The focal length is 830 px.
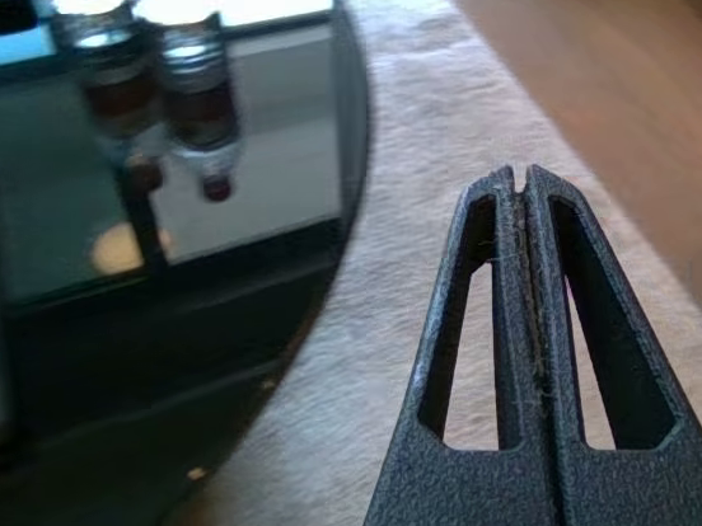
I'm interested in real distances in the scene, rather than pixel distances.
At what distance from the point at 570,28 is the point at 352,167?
1058 millimetres

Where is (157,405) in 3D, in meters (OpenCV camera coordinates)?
(-0.087, 0.065, 0.392)

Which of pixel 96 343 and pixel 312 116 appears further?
pixel 312 116

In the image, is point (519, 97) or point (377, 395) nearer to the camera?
point (377, 395)

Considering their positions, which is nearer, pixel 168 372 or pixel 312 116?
pixel 168 372

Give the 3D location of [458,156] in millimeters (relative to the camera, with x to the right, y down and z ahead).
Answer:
(158, -154, 1203)

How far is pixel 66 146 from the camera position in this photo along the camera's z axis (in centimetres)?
53.1

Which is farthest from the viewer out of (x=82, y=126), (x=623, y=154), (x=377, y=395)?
(x=623, y=154)

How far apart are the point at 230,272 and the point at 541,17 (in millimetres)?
1174

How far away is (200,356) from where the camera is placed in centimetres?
41.4

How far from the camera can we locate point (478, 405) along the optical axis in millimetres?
902

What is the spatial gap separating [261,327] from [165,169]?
0.476 ft

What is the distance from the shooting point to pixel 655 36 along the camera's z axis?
1.419m

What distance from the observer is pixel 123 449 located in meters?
0.374

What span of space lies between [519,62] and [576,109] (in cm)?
14.7

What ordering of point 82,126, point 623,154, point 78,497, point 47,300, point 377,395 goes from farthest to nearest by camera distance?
1. point 623,154
2. point 377,395
3. point 82,126
4. point 47,300
5. point 78,497

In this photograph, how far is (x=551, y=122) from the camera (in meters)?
1.260

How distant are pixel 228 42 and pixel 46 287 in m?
0.250

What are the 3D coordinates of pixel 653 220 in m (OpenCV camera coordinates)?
(0.418, -0.058, 1.115)

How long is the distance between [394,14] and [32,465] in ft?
3.999

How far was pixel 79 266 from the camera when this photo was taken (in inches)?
18.10

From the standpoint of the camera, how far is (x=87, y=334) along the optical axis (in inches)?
16.75

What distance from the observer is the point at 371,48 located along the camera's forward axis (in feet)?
4.523
